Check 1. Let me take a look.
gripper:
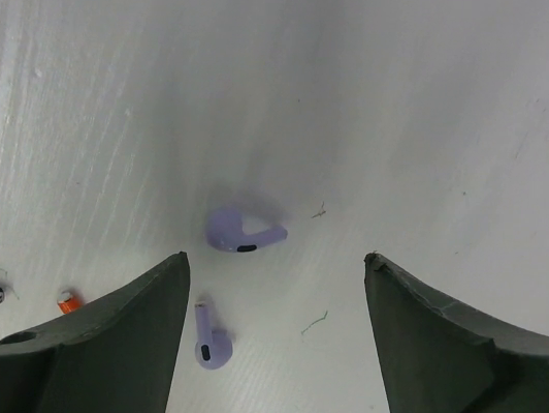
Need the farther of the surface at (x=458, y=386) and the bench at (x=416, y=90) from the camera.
the bench at (x=416, y=90)
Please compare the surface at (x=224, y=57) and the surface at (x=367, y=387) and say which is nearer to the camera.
the surface at (x=224, y=57)
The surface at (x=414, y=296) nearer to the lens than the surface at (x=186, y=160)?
yep
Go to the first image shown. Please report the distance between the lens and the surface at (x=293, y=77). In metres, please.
0.143 meters
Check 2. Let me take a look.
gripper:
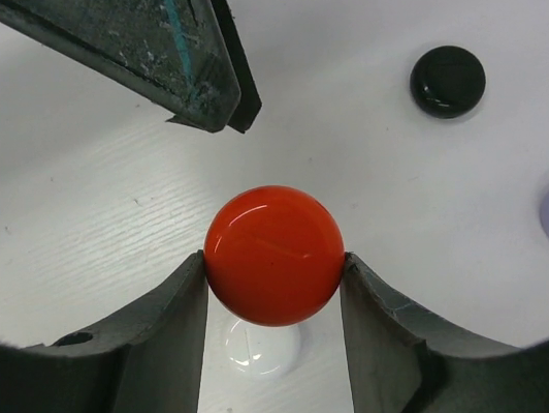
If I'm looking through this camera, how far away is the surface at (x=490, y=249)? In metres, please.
0.260 meters
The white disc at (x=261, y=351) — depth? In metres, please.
0.238 meters
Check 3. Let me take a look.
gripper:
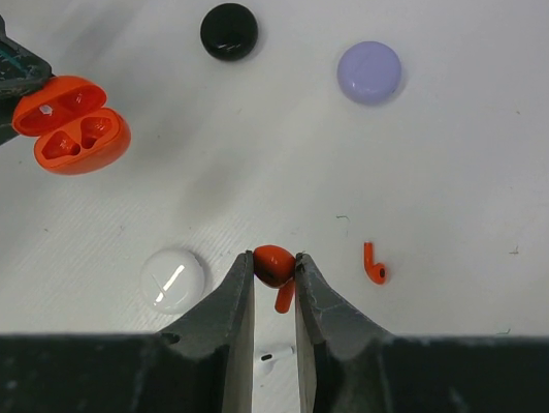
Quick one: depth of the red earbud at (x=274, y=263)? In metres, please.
0.140 meters
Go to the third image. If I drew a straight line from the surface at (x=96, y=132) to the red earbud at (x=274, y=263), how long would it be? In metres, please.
0.131 meters
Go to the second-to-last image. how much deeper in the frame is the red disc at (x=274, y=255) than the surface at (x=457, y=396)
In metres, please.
0.079 meters
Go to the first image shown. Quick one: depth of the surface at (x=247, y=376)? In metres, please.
0.196 meters
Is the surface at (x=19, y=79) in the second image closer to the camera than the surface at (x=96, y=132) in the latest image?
nope
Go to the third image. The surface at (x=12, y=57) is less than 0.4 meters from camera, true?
yep
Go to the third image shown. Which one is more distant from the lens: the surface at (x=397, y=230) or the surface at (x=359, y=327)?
the surface at (x=397, y=230)
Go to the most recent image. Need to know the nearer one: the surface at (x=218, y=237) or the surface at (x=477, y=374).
the surface at (x=477, y=374)
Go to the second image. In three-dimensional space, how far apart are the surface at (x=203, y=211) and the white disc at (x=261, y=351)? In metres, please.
0.098 meters
